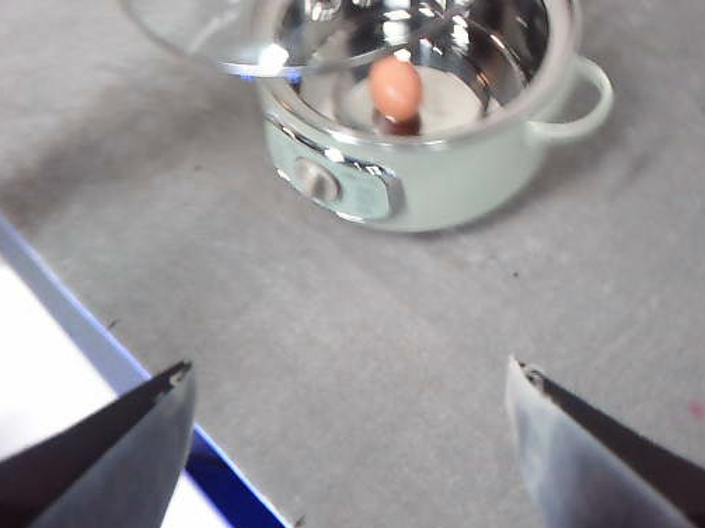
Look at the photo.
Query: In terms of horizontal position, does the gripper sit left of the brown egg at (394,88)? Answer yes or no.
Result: Yes
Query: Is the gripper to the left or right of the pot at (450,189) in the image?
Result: Left
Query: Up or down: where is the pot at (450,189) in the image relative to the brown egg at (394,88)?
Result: Down
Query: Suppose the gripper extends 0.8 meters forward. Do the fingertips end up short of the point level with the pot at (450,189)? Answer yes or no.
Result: No
